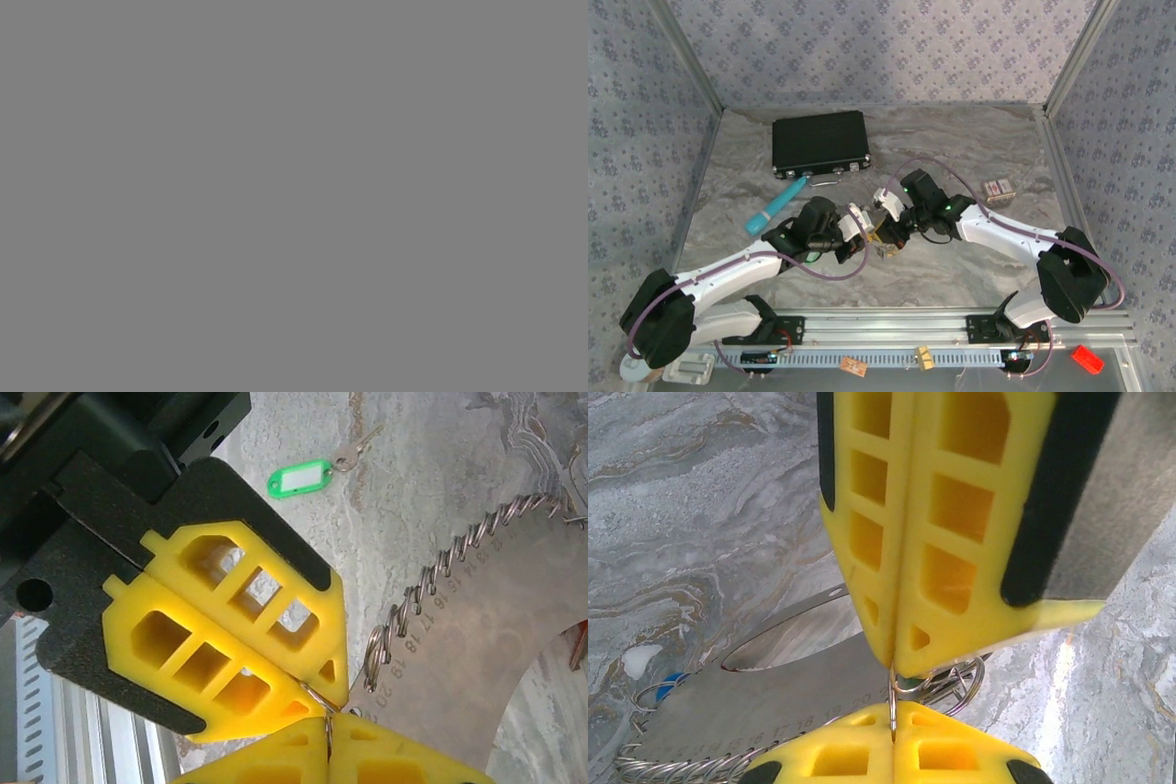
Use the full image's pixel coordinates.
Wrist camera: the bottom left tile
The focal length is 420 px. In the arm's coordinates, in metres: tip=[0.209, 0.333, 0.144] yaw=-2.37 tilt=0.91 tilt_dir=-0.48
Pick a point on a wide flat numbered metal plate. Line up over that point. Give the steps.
Wide flat numbered metal plate: pixel (539, 632)
Spot straight below the gripper: (427, 746)
Gap right in the image ~ 0.053 m
Gap up in the image ~ 0.038 m
Image right, in the arm's axes = (cos(yaw), sin(yaw)) = (cos(-2.37), sin(-2.37)) = (-0.717, -0.697)
Image up, in the arm's axes = (-sin(yaw), cos(yaw)) = (0.697, -0.717)
Move = gap right * image right + gap up * image up = 0.053 * (-0.717, -0.697) + 0.038 * (0.697, -0.717) = (-0.012, -0.064) m
New position = tip + move = (0.209, 0.333) + (-0.012, -0.064) = (0.197, 0.269) m
Distance to move = sqrt((-0.012)**2 + (-0.064)**2) = 0.065 m
Already lined up (within 0.02 m)? 0.065 >= 0.02, so no
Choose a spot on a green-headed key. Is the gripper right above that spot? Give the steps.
Green-headed key: pixel (298, 480)
Spot straight below the gripper: (427, 746)
Gap right in the image ~ -0.067 m
Gap up in the image ~ 0.167 m
Image right, in the arm's axes = (cos(yaw), sin(yaw)) = (cos(-2.37), sin(-2.37)) = (-0.717, -0.697)
Image up, in the arm's axes = (-sin(yaw), cos(yaw)) = (0.697, -0.717)
Move = gap right * image right + gap up * image up = -0.067 * (-0.717, -0.697) + 0.167 * (0.697, -0.717) = (0.164, -0.073) m
New position = tip + move = (0.209, 0.333) + (0.164, -0.073) = (0.373, 0.260) m
Distance to move = sqrt(0.164**2 + (-0.073)**2) = 0.180 m
Lined up (within 0.02 m)? 0.180 >= 0.02, so no
